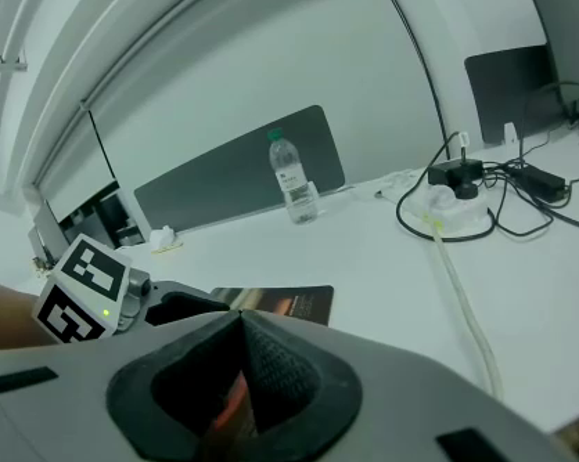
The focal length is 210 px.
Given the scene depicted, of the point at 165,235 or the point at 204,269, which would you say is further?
the point at 165,235

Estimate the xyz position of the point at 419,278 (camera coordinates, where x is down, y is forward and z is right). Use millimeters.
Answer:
(58, 239, 154)

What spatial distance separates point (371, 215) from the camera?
0.42 meters

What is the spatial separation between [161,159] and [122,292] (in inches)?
41.47

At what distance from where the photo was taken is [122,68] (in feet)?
2.35

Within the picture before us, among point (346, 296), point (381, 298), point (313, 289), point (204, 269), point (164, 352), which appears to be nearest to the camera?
point (164, 352)

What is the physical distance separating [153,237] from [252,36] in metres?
0.93

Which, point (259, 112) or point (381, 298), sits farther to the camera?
point (259, 112)

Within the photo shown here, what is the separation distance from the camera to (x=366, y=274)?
281 mm

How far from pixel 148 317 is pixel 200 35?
3.555 feet

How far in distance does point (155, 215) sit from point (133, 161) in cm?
53.3

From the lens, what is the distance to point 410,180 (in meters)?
0.41

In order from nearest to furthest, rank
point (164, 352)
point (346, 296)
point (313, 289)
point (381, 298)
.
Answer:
1. point (164, 352)
2. point (381, 298)
3. point (346, 296)
4. point (313, 289)

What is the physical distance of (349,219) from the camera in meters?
0.44

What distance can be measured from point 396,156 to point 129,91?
1.37 metres

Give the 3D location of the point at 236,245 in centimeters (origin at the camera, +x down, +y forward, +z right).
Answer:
(3.8, 51.3, -13.2)

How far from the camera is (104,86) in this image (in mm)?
769

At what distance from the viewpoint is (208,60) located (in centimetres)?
68.6

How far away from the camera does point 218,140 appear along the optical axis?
2.789 ft

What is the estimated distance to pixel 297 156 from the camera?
438 millimetres

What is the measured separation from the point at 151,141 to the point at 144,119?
13.3cm

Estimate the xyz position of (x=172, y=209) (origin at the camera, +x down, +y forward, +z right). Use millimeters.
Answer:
(-79, 736, -459)

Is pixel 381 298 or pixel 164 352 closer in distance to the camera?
pixel 164 352
